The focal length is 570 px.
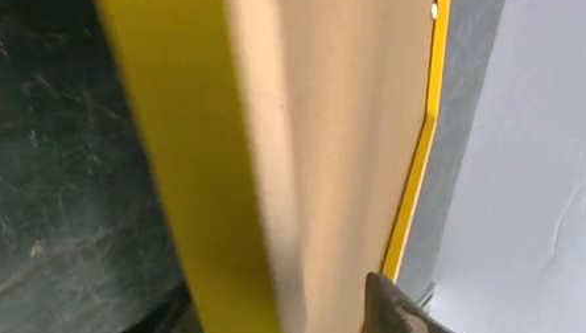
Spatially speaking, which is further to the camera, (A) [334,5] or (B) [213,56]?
(A) [334,5]

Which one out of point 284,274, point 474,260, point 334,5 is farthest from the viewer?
point 474,260

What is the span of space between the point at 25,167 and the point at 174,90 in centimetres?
9.1

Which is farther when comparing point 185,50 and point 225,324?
point 225,324

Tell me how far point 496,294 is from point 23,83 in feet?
2.404

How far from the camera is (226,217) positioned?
0.318 feet

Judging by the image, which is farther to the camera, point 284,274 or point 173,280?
point 173,280

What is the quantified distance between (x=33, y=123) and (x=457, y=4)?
16.94 inches

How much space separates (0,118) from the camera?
0.471 ft

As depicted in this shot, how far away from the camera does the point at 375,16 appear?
208 millimetres

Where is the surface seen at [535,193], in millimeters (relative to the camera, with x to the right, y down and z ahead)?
(309, 35, 728)

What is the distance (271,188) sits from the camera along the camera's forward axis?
0.308ft

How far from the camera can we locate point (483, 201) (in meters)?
0.755

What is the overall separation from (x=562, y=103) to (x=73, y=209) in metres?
0.669

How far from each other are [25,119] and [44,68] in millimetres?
14

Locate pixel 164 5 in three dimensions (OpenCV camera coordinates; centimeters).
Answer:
(-1.6, -2.0, 7.3)

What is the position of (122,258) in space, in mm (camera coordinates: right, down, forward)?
(-60, 32, 197)

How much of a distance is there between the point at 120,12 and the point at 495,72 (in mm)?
720

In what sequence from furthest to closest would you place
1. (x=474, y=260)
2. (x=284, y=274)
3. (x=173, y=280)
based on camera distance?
(x=474, y=260), (x=173, y=280), (x=284, y=274)

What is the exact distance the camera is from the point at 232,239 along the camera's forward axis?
3.95 inches

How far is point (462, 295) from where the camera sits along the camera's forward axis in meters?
0.783

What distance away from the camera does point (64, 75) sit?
0.517 ft

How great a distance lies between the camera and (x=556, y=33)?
2.295 ft
